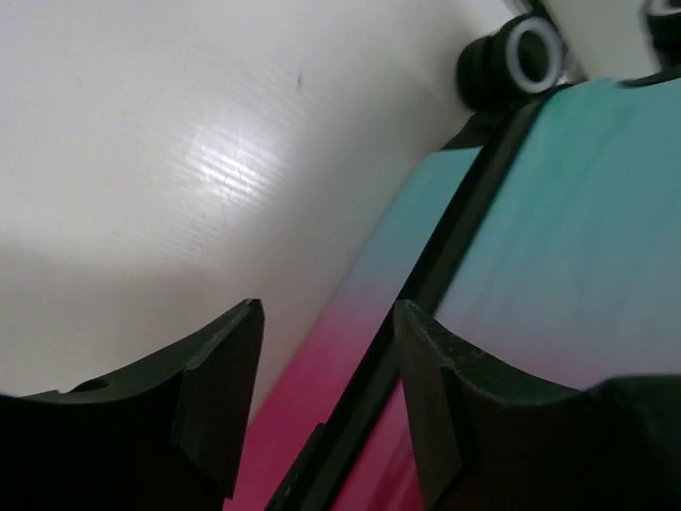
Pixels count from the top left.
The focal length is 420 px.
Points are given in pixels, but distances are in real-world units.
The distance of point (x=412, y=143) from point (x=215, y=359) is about 23.8cm.
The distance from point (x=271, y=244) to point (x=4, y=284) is 12.7cm.
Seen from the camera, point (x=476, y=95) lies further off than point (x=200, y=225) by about 7.7cm.
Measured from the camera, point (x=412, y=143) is 29.5cm away.
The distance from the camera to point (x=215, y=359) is 9.7cm.
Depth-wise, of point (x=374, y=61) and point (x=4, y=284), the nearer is point (x=4, y=284).
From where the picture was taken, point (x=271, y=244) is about 24.7cm away.
